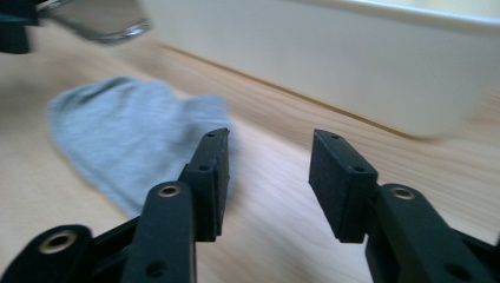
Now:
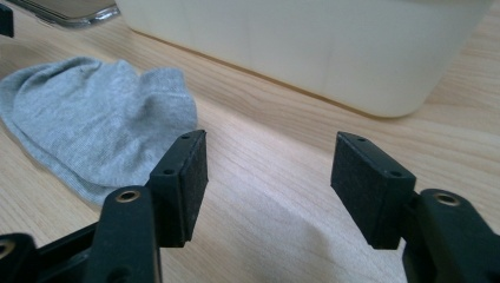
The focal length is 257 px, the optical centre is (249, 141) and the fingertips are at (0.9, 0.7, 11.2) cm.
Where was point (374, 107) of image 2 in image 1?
[406, 125]
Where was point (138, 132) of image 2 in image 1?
[179, 155]
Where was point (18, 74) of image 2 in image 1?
[63, 95]
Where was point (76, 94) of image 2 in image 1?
[117, 114]
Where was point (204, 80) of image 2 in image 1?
[236, 97]
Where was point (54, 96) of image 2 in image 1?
[97, 116]
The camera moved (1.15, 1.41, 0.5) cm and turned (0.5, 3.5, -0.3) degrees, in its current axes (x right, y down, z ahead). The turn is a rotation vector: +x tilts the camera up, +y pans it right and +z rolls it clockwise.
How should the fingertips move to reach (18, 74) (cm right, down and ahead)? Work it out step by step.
In image 1: (63, 95)
Lens distortion: small
With the camera's turn undone = (63, 95) rotated by (-0.5, -3.5, 0.3) degrees = (39, 94)
Parallax in x = 39 - 18 = 21 px
Pixels from centre = 39 - 249 = -210 px
Depth = (focal length * move right - pixels from centre * move ahead) / parallax = (257 * 1.15 - (-210) * 0.5) / 21 = (295.55 - (-105)) / 21 = 400.55 / 21 = 19.1 cm
Right of the camera = (x - centre x) * depth / focal length = (18 - 249) * 19.1 / 257 = -17.2 cm
Down from the camera = (y - centre y) * depth / focal length = (74 - 141) * 19.1 / 257 = -5.0 cm
From the fingertips = (right, down, depth) - fingertips = (-17.2, -5.0, 19.1) - (0.9, 0.7, 11.2) = (-18.1, -5.7, 7.9) cm
Is that point where the fingertips would close? no
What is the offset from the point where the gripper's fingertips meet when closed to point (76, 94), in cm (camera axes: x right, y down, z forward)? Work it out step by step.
In image 1: (117, 114)
Lens distortion: small
With the camera's turn undone = (117, 114) rotated by (-0.5, -3.5, 0.3) degrees = (97, 115)
Parallax in x = 97 - 76 = 21 px
Pixels from centre = 97 - 249 = -152 px
Depth = (focal length * move right - pixels from centre * move ahead) / parallax = (257 * 1.15 - (-152) * 0.5) / 21 = (295.55 - (-76)) / 21 = 371.55 / 21 = 17.7 cm
Right of the camera: about -12.1 cm
Down from the camera: about -3.2 cm
From the fingertips = (right, down, depth) - fingertips = (-12.1, -3.2, 17.7) - (0.9, 0.7, 11.2) = (-13.0, -3.9, 6.5) cm
Is that point where the fingertips would close? no
